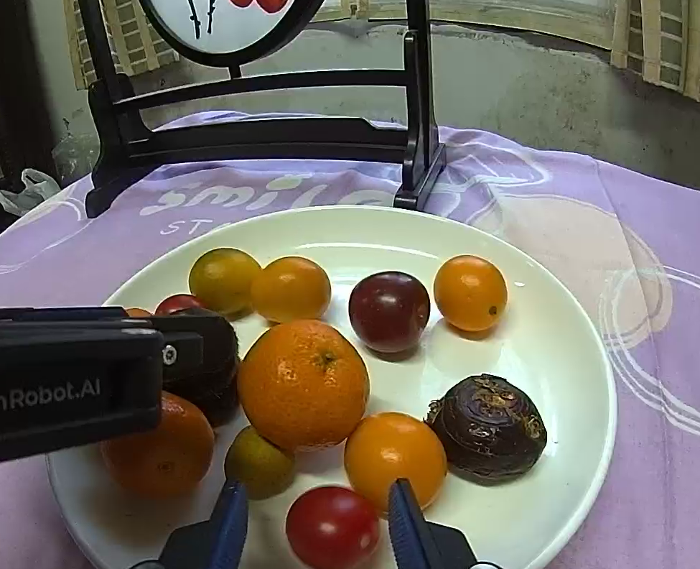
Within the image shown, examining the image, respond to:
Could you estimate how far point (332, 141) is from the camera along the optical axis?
38.4 centimetres

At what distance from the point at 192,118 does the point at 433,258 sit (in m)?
0.483

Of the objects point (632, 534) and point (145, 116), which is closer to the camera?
point (632, 534)

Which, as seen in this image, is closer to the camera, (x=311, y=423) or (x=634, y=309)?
(x=311, y=423)

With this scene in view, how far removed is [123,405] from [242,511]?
0.158 ft

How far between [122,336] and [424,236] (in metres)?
0.219

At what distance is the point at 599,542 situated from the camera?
0.131 metres

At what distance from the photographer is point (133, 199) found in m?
0.431

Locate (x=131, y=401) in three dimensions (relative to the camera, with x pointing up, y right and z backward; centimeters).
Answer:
(-2.1, -4.1, -7.4)

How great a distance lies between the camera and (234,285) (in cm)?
23.0

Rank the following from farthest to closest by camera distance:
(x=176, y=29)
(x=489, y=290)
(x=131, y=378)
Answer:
(x=176, y=29), (x=489, y=290), (x=131, y=378)

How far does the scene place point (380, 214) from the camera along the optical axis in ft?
0.925

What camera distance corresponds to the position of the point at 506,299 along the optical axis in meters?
0.211

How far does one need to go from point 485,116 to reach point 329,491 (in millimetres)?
942

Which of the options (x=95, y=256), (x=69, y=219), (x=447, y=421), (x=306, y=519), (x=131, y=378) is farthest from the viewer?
(x=69, y=219)

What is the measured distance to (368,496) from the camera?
0.429 ft

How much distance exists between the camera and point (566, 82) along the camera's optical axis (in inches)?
30.92

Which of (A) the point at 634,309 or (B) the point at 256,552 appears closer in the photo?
(B) the point at 256,552

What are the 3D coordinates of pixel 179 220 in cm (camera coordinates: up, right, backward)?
(5.8, -14.0, -35.1)

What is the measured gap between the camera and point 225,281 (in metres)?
0.229

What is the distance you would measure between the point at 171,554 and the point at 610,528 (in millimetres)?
161

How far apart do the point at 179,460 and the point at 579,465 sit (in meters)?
0.144

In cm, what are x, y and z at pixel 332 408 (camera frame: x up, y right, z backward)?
(-3.8, -0.5, -13.4)
